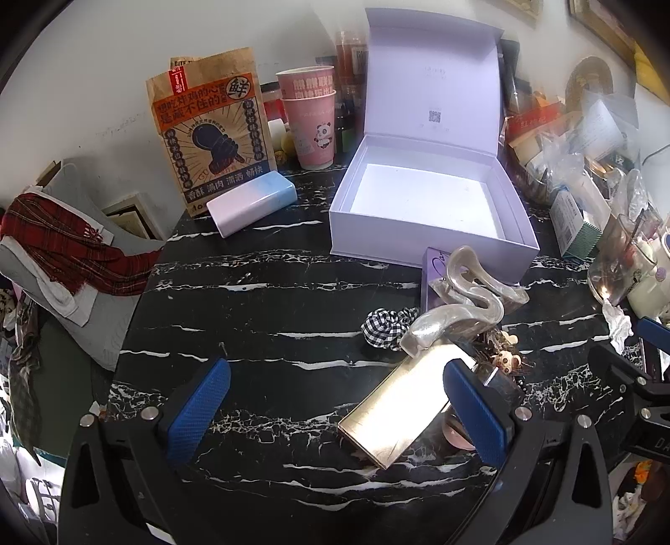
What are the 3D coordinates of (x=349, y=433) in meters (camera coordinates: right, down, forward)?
(0.010, 0.094, 0.141)

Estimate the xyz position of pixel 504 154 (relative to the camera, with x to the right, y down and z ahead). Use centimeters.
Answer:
(31.8, -24.0, 35.6)

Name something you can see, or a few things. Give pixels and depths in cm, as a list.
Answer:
- gold rectangular case [398,411]: 14.8 cm
- checked scrunchie [385,325]: 19.4 cm
- purple card box [434,268]: 22.3 cm
- printed paper bag [210,138]: 28.5 cm
- black marble table [272,302]: 25.4 cm
- open lilac gift box [427,239]: 23.4 cm

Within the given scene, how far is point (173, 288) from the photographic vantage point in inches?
10.88

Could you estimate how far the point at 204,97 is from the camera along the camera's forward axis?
237 mm

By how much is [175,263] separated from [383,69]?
438 mm

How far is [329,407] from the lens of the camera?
0.189 metres

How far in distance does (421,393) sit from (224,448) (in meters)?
0.164

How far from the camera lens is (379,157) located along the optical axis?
1.284ft

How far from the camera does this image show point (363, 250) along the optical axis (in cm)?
27.0

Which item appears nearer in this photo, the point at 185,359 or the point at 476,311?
the point at 476,311

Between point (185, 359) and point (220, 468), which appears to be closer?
point (220, 468)

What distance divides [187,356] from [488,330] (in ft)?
0.905

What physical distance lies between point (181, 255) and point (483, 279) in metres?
0.357

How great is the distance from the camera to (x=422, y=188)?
0.355m

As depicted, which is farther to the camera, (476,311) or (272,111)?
(272,111)

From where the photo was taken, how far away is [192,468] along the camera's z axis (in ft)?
0.504

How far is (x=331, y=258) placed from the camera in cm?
28.4
